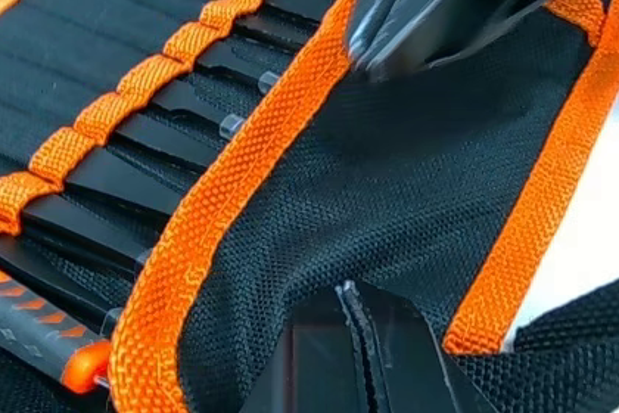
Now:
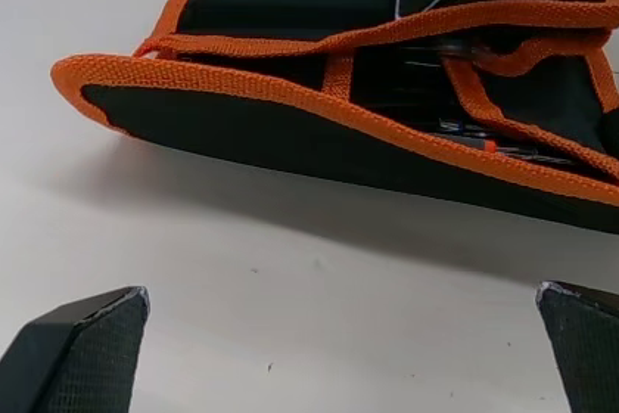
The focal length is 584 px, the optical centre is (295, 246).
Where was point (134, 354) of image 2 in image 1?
on the gripper
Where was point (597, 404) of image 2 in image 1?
on the gripper
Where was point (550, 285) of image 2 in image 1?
on the gripper
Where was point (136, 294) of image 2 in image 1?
on the gripper
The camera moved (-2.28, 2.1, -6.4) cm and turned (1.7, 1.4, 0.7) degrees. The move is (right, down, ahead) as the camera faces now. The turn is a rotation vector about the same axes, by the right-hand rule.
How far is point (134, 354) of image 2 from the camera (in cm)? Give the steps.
Same point in image 1: it moves with the camera, so can't triangulate
Depth by eye: about 9.7 cm
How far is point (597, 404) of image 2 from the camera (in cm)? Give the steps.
Same point in image 1: it moves with the camera, so can't triangulate
Depth by eye: about 8.3 cm
